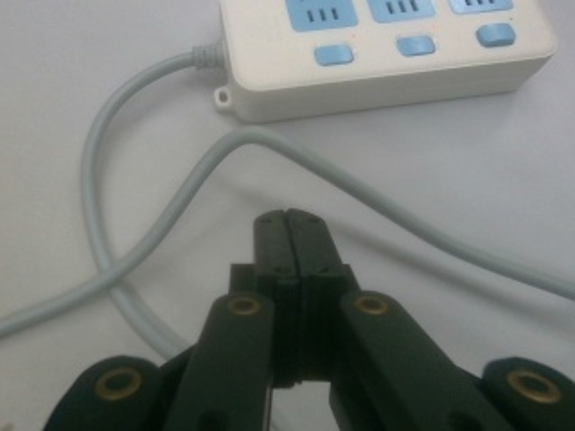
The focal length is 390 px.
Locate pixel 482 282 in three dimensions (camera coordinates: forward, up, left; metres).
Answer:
(0.194, -0.032, -0.092)

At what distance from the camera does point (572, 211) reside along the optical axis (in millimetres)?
212

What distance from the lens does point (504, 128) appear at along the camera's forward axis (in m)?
0.22

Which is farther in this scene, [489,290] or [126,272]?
[489,290]

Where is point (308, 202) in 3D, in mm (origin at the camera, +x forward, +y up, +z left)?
(197, 7, -10)

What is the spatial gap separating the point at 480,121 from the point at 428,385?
20.4 cm

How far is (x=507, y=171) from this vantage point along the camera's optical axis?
8.47 inches

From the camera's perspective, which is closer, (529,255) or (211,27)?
(529,255)

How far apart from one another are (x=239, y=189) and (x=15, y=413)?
13.8 cm

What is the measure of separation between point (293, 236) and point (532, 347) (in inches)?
6.01

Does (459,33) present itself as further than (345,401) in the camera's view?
Yes

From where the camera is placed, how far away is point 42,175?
186 mm

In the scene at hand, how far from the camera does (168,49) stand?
8.58 inches

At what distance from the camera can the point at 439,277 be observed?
19.2 cm

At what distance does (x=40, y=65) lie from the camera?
20.6cm

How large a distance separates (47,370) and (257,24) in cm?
18.8

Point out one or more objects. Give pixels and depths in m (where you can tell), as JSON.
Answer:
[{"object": "white power strip", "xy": [383, 61], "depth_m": 0.193}, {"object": "grey cable", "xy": [141, 250]}]

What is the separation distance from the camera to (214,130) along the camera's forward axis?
0.20 meters
